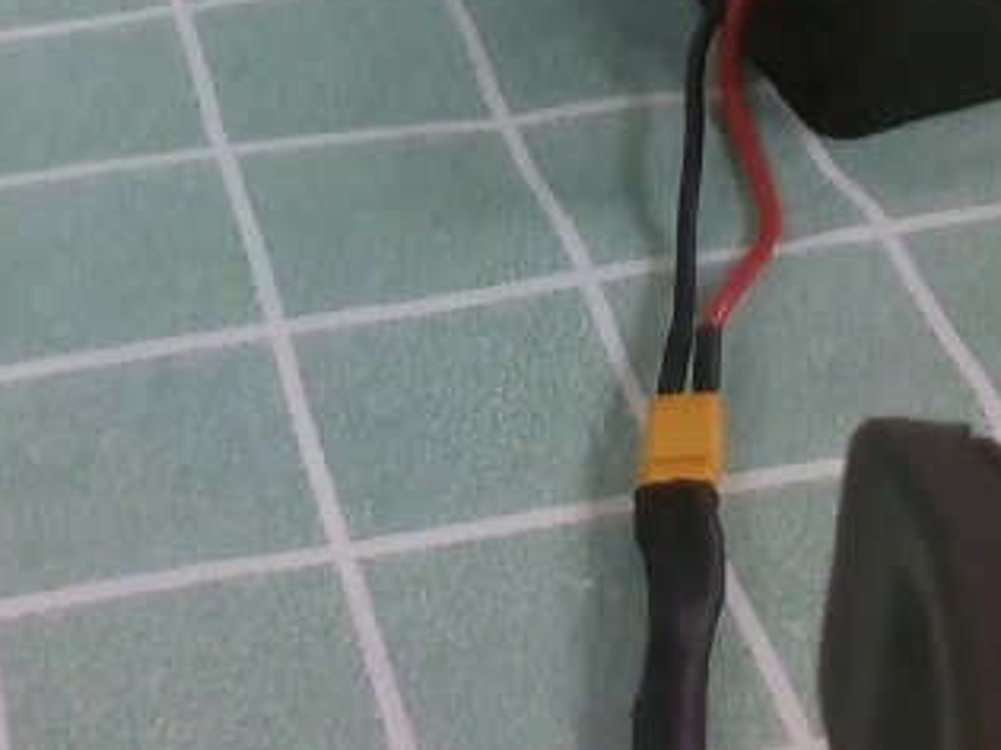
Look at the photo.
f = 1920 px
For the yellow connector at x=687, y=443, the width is 0.4in.
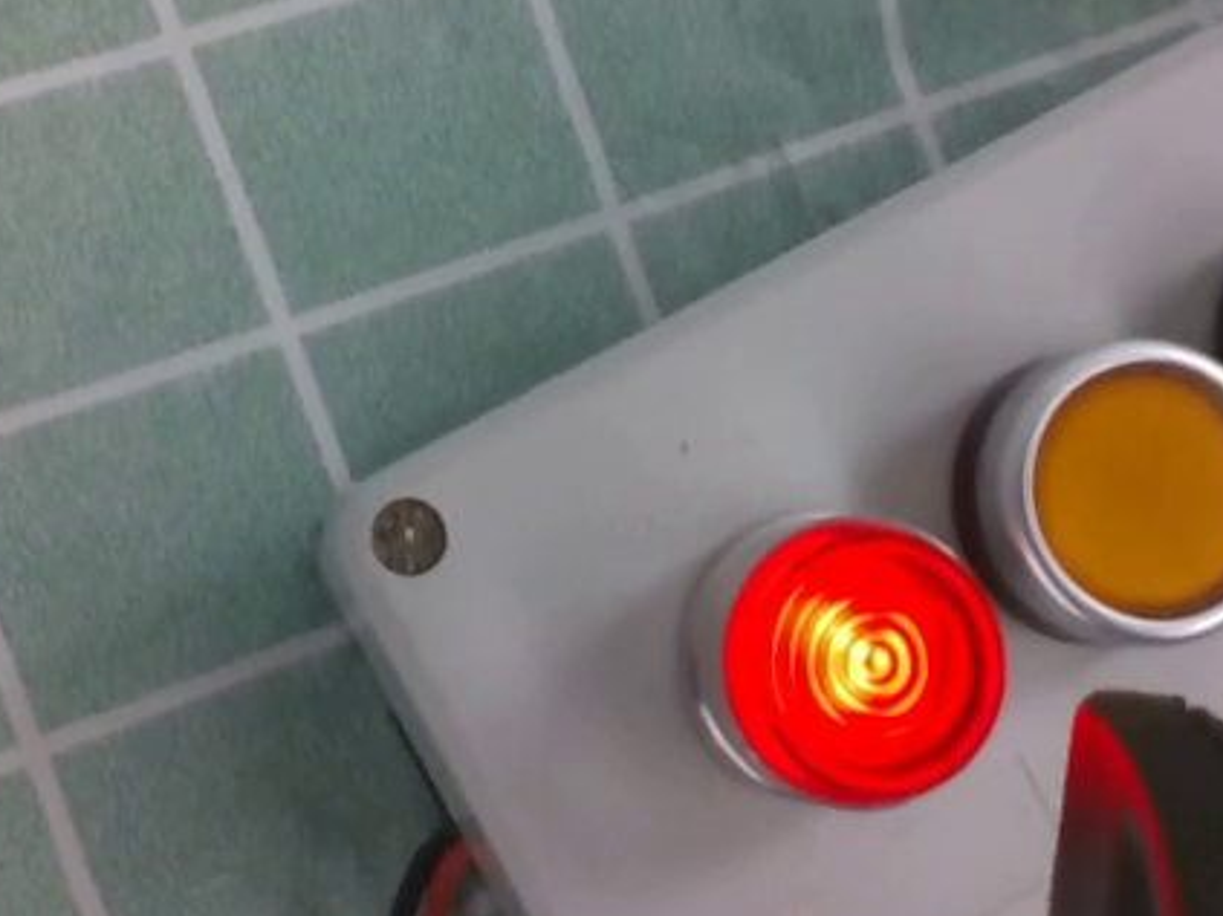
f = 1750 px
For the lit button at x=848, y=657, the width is 1.0in.
